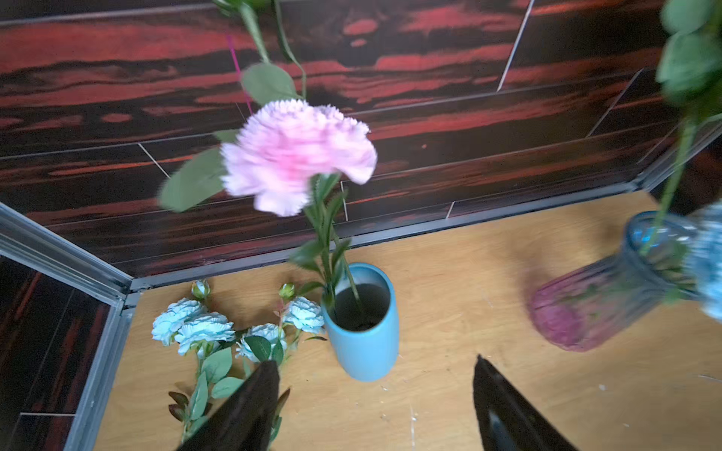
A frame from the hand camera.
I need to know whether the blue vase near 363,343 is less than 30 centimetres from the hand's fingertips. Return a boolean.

true

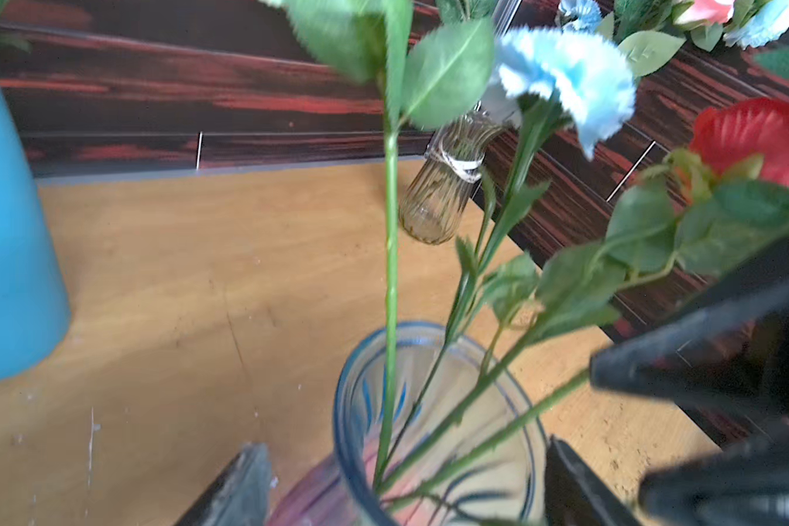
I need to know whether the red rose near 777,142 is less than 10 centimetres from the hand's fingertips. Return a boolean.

false

